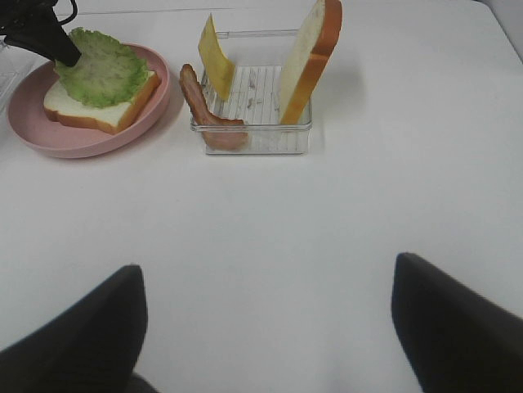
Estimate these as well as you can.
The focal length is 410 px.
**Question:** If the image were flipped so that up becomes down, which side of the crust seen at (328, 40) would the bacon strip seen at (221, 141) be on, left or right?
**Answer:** Left

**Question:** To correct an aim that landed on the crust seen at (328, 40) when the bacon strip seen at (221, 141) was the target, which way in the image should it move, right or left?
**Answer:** Left

